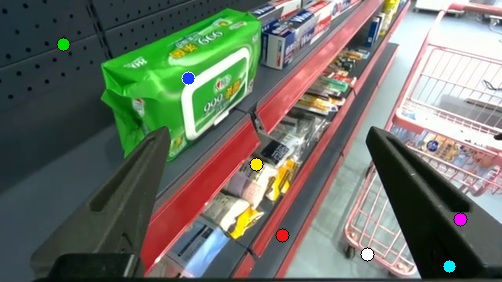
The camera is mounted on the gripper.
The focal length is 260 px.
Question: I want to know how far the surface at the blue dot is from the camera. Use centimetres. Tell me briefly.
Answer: Somewhere near 24.7 centimetres.

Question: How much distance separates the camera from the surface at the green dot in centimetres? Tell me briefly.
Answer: About 42.1 centimetres from the camera.

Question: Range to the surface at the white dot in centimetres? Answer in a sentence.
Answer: The depth is 105.4 centimetres.

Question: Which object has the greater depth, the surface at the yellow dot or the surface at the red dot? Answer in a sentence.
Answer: I think the surface at the red dot.

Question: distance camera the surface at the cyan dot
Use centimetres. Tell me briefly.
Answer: Approximately 7.5 centimetres.

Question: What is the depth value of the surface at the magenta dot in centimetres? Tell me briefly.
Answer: Around 7.5 centimetres.

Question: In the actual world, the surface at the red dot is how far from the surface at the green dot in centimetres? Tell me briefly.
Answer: Estimated: 96.0 centimetres.

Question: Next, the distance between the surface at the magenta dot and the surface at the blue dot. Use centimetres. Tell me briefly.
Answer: About 22.6 centimetres apart.

